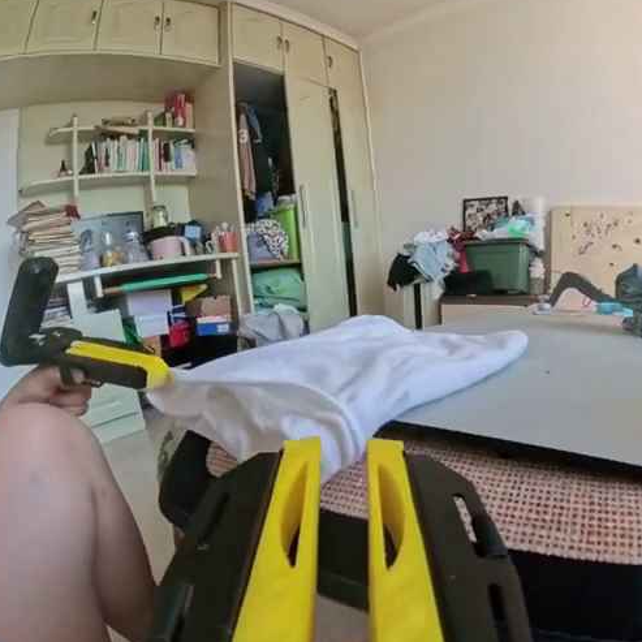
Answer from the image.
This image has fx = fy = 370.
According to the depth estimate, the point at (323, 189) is 3.1m from the camera.
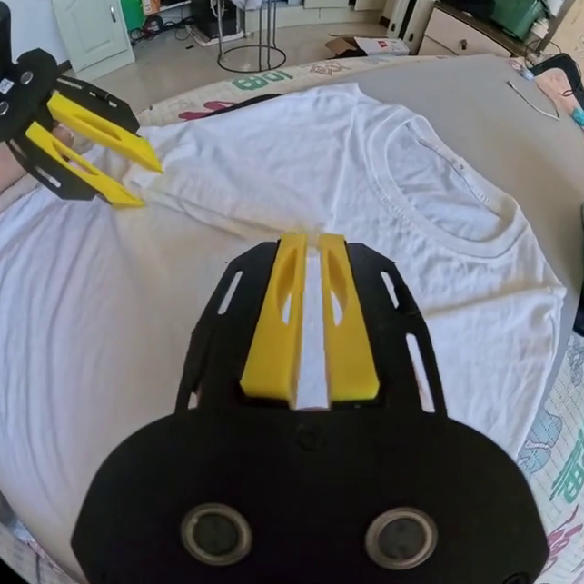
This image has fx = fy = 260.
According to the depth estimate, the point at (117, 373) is 0.2m from the camera.
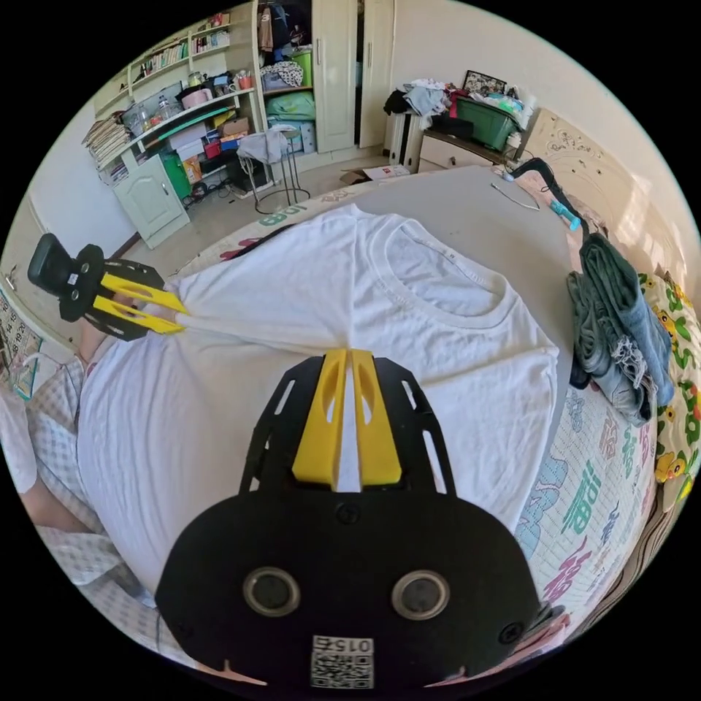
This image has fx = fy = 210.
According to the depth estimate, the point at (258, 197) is 1.4m from the camera.
